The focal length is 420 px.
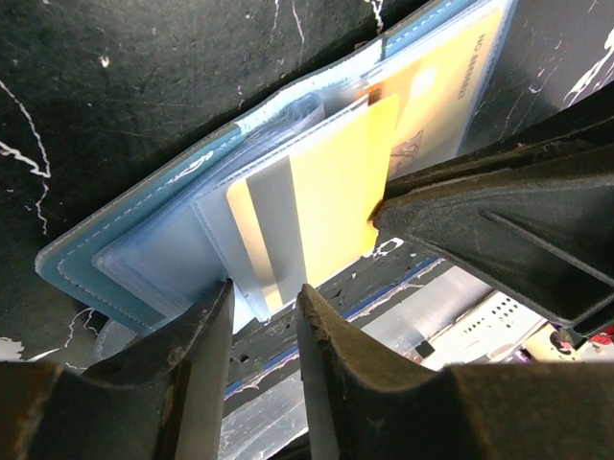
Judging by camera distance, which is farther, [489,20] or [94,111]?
[489,20]

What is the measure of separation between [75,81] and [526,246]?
0.151 meters

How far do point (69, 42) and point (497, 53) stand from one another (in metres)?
0.153

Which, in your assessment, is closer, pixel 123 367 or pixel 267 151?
pixel 123 367

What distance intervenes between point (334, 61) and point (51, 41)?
67 mm

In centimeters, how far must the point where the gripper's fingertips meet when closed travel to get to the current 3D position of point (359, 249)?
4.8

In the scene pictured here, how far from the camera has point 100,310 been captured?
115 mm

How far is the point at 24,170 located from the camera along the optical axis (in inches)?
2.98

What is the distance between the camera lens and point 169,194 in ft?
0.335

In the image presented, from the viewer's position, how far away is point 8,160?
0.073 metres

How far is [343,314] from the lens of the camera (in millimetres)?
305

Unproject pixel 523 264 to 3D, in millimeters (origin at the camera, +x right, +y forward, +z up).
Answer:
(80, 162, -13)

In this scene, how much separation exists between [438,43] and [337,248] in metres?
0.078

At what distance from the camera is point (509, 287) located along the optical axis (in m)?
0.160

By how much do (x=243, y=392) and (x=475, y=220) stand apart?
199 millimetres

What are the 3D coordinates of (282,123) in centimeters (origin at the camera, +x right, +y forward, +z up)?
(-0.7, 10.9, 2.8)

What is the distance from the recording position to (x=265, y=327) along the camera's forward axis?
0.724 ft

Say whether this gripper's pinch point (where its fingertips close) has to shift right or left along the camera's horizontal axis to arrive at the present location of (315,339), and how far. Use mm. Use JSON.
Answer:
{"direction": "right", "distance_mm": 19}

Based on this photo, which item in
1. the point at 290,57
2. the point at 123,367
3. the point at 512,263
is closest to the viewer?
the point at 123,367

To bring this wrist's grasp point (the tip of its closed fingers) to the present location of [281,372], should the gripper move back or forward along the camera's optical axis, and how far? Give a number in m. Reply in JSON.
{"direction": "forward", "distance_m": 0.156}

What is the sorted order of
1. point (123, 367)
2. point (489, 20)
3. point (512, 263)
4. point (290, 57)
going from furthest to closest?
point (512, 263), point (489, 20), point (290, 57), point (123, 367)

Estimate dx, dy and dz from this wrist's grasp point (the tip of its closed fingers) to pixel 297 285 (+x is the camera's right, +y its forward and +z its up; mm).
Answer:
(13, 19, -3)

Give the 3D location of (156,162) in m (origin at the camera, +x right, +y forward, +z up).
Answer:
(-0.036, 0.096, 0.016)

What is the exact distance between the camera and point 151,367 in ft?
0.224

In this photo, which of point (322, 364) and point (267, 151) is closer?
point (322, 364)

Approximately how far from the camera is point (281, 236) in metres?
0.135

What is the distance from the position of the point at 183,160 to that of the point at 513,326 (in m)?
0.787
